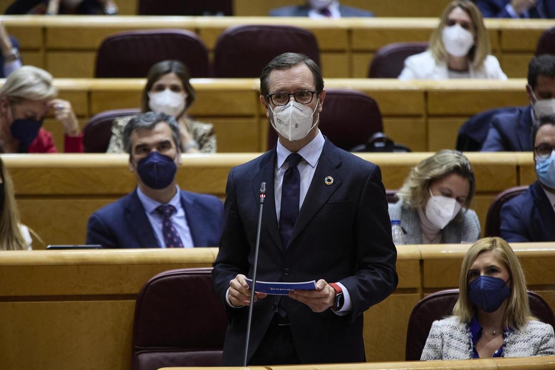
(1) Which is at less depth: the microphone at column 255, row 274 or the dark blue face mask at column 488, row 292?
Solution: The microphone.
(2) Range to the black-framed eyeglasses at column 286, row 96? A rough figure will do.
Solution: 352 cm.
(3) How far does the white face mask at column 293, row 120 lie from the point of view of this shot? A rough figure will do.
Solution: 348 cm.
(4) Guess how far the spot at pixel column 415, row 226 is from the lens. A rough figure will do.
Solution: 497 cm.
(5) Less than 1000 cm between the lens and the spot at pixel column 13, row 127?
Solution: Yep.
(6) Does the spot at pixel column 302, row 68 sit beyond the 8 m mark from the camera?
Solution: Nope.
